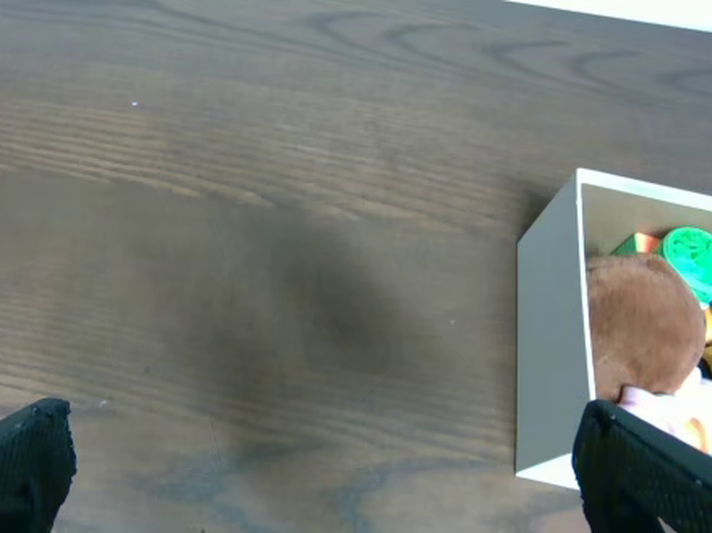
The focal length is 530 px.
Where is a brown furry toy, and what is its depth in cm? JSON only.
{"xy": [646, 311], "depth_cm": 30.9}
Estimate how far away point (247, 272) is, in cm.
40.7
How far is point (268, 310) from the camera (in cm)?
39.2
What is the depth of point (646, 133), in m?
0.53
